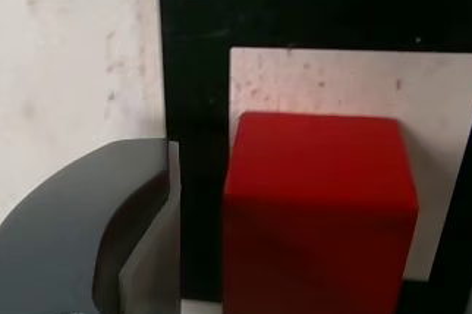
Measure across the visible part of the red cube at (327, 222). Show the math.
Physical size ≈ 4.0 cm
Edges: (223, 215), (413, 229)
Size in the image = √((413 − 223)² + (229 − 215)²) = 191 px
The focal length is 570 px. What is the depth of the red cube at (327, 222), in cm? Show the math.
Distance from the camera = focal length × physical size / size in the image = 570 × 4.0 / 191 = 11.9 cm
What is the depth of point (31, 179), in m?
0.181
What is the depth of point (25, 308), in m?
0.078
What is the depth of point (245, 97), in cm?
15.2
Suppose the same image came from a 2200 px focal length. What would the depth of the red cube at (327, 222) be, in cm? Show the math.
Distance from the camera = focal length × physical size / size in the image = 2200 × 4.0 / 191 = 46.1 cm
